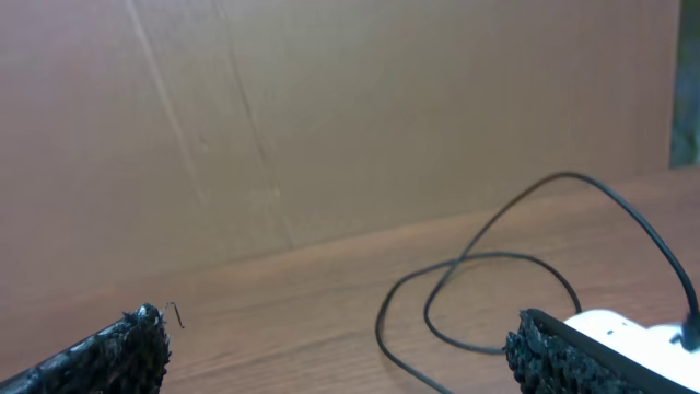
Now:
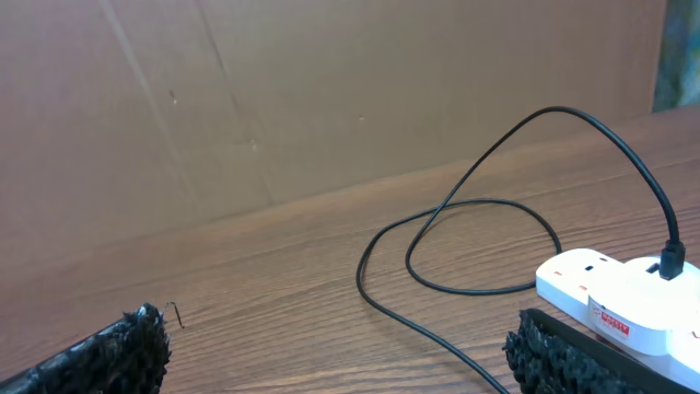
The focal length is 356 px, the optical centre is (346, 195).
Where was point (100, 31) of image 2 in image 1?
[143, 85]
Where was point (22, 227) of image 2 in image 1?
[53, 261]
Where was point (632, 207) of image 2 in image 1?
[653, 267]
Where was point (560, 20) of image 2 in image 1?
[573, 81]
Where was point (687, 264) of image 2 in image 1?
out of view
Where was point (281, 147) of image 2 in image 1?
[303, 193]
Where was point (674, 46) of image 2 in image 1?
[686, 106]
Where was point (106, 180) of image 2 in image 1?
[135, 219]
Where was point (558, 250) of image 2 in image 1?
[577, 309]
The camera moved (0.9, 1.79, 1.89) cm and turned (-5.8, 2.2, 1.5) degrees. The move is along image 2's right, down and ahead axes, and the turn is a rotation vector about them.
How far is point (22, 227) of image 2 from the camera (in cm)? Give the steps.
Same point in image 1: (53, 261)
Lens distortion: small
With the camera's turn undone = (53, 261) rotated by (5.8, -2.2, -1.5) degrees = (35, 234)
Shift in x = 35 - 22 = 13 px
Pixels from centre = 35 - 346 = -311 px
Depth = (focal length × move right - pixels from centre × move ahead) / shift = (356 × 0.9 - (-311) × 1.89) / 13 = (320.4 - (-587.79)) / 13 = 908.19 / 13 = 69.9 cm
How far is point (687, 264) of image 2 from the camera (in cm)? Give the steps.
Same point in image 1: out of view, so can't triangulate
Depth ≈ 23.7 cm
